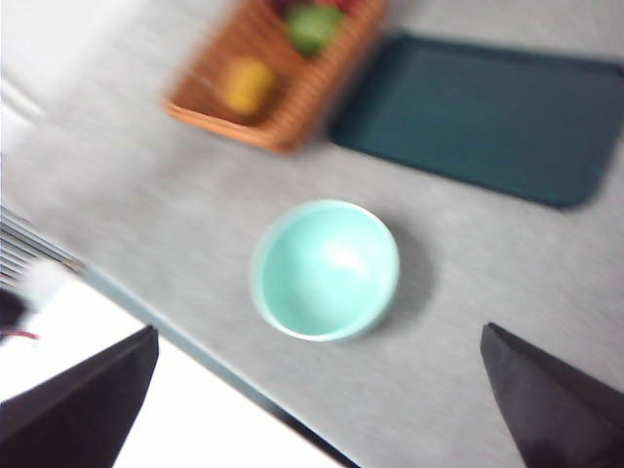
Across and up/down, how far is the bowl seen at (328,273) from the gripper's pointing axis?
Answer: Right 0.7 centimetres and down 10.7 centimetres
